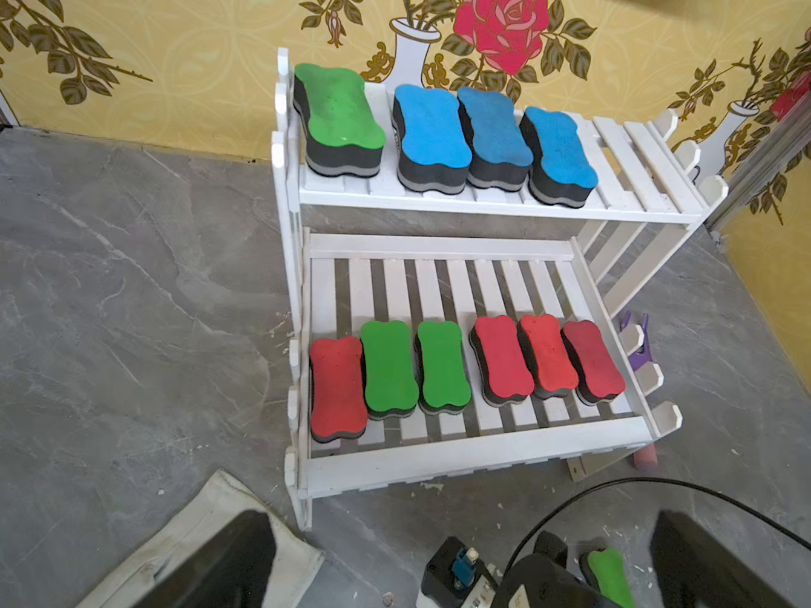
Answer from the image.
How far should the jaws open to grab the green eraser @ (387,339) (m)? 0.035 m.
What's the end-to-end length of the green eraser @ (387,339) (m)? 0.069 m.
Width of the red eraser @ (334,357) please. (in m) 0.034 m.
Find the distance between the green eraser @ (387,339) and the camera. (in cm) 31.7 cm.
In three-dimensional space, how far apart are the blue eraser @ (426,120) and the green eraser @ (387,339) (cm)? 15.4 cm.
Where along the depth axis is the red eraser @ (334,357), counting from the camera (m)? 0.297 m.
